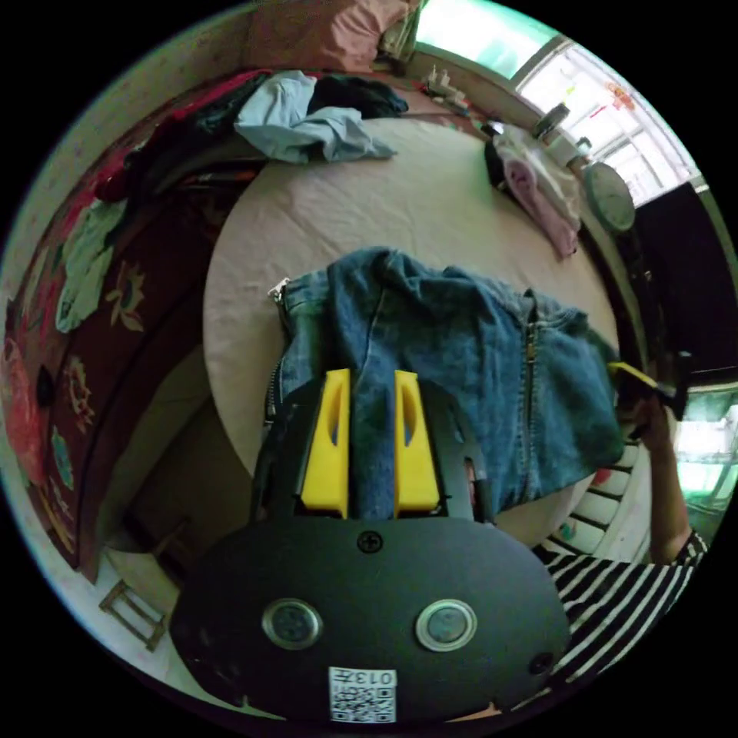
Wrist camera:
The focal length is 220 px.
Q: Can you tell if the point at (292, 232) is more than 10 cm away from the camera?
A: Yes.
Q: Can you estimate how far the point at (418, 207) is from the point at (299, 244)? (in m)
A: Just about 0.187 m.
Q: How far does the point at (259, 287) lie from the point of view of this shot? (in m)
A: 0.212 m, roughly.
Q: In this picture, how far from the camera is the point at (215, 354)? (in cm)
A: The point at (215, 354) sits about 20.0 cm away.
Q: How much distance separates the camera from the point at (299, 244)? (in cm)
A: The camera is 22.4 cm from the point at (299, 244).
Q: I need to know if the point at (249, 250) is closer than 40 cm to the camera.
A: Yes.
